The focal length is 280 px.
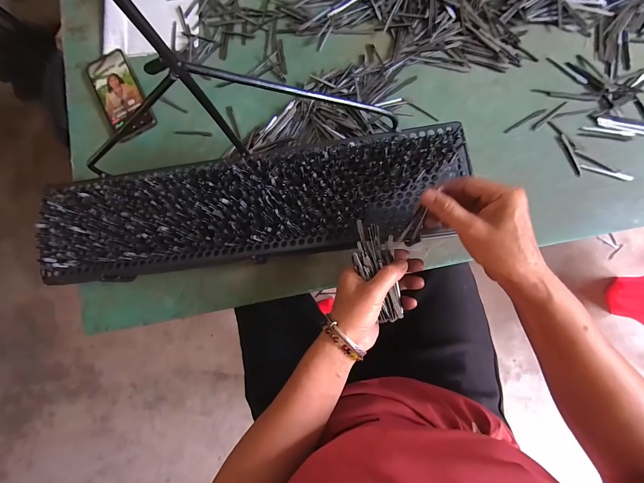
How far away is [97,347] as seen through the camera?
1094mm

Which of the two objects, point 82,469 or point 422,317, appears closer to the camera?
point 422,317

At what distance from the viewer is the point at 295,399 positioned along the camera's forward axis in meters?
0.290

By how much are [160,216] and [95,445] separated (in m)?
1.212

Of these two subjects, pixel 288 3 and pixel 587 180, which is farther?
pixel 288 3

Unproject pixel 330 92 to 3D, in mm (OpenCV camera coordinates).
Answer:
(14, -243, 458)

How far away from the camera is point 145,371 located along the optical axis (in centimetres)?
110.0

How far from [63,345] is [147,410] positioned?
420mm

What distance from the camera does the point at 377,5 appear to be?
1.548 feet

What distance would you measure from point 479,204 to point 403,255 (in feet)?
0.317

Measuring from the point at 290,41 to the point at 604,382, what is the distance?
2.001 feet

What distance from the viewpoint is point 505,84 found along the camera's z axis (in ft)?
1.434

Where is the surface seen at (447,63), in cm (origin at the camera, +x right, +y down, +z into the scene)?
(20.2, -28.8, 45.5)

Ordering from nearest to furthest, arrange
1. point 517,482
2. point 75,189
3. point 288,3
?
point 517,482, point 75,189, point 288,3

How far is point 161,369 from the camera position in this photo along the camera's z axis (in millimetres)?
1090

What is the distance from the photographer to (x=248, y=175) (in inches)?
14.62

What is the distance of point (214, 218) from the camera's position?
36.5 cm

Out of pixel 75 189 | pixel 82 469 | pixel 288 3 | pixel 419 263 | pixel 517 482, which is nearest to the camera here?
pixel 517 482

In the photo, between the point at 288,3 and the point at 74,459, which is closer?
the point at 288,3

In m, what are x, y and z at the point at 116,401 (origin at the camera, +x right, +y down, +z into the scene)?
(-0.798, 0.622, 1.098)

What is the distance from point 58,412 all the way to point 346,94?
5.125 feet

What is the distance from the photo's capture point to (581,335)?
24.4cm

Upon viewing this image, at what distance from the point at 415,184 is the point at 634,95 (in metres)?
0.362
